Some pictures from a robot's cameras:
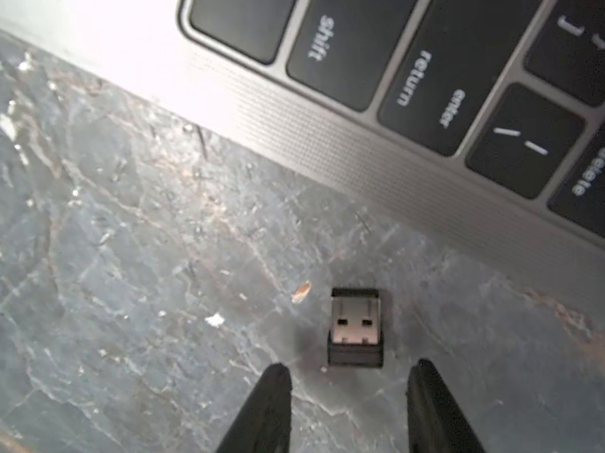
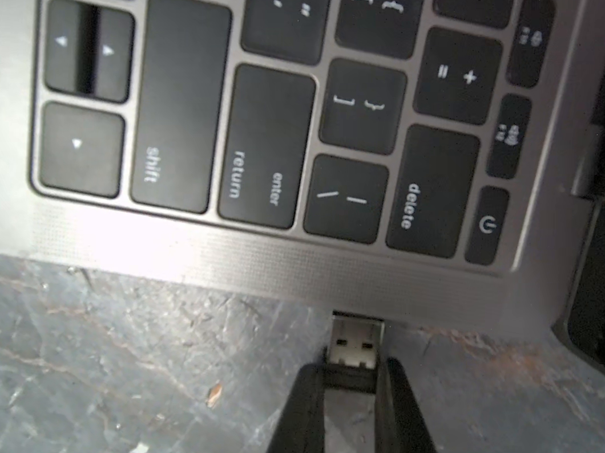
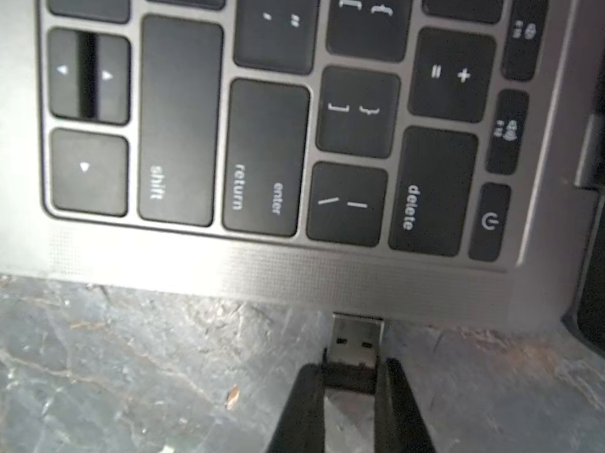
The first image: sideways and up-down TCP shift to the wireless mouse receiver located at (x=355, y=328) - Right 0.0 inches / up 0.5 inches.
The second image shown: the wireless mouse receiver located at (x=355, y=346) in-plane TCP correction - Right 0.0 inches / up 0.4 inches.
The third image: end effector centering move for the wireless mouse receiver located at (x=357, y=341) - Right 0.1 inches / up 0.4 inches.
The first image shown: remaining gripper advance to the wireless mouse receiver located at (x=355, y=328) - 0.3 inches.
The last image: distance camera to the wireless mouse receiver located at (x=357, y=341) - 3.8 inches.
